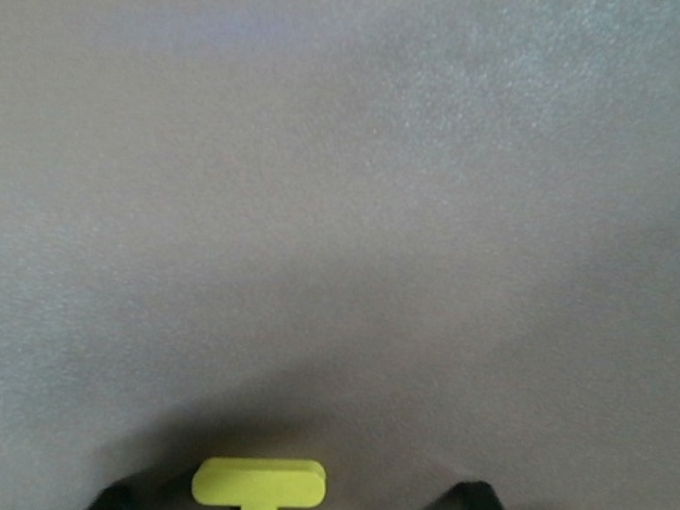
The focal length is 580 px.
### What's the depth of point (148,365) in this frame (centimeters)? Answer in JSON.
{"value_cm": 14.1}

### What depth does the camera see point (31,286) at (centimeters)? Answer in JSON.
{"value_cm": 13.9}

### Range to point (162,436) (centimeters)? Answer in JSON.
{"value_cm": 14.2}

